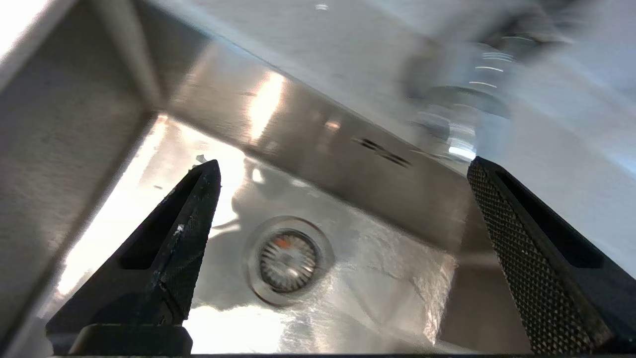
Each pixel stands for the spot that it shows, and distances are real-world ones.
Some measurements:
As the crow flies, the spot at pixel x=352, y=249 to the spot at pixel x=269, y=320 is 6.2in.
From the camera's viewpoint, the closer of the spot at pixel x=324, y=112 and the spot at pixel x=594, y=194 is the spot at pixel x=324, y=112.
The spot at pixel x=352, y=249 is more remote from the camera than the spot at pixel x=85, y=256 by 4.6in.
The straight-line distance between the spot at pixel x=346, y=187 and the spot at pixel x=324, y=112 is 6.6in.
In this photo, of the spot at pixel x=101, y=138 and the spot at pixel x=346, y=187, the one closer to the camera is the spot at pixel x=101, y=138.
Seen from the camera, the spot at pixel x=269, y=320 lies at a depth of 17.5in.
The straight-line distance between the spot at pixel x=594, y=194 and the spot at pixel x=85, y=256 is 23.9in.
